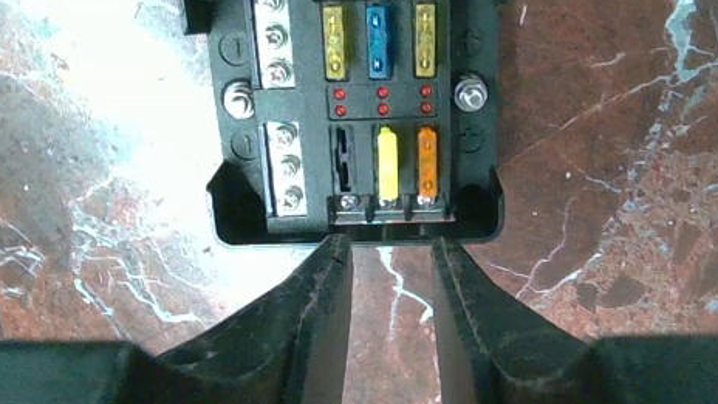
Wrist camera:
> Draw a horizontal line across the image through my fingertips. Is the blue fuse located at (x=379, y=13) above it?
Yes
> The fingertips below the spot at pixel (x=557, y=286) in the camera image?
No
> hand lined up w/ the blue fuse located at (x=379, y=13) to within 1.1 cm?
No
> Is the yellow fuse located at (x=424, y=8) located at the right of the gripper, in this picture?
Yes
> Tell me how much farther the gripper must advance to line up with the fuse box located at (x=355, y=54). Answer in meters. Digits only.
0.054
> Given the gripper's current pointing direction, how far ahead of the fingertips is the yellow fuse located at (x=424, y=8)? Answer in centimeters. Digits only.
5.9
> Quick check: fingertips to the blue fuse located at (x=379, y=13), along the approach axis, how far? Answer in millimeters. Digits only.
57
